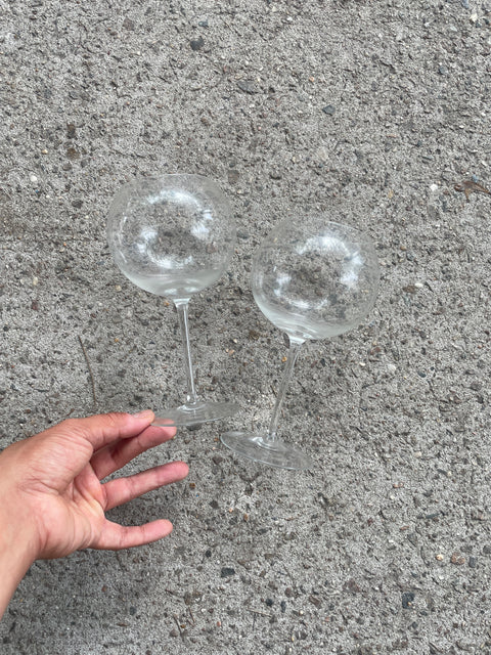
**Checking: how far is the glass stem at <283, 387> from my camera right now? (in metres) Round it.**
around 0.65 metres

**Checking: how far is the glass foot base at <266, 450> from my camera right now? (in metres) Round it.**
around 0.66 metres

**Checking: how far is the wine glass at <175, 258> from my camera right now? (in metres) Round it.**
around 0.61 metres

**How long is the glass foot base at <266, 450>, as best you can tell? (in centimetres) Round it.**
around 7 centimetres

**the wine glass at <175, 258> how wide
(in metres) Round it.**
around 0.08 metres

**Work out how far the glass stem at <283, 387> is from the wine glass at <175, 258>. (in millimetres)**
around 131 millimetres

